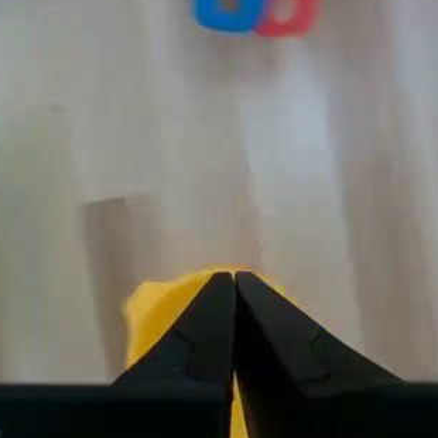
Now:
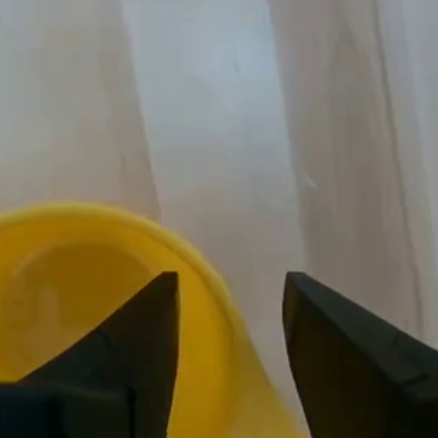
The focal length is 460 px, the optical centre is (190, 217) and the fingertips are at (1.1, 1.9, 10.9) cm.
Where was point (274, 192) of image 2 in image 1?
[336, 262]
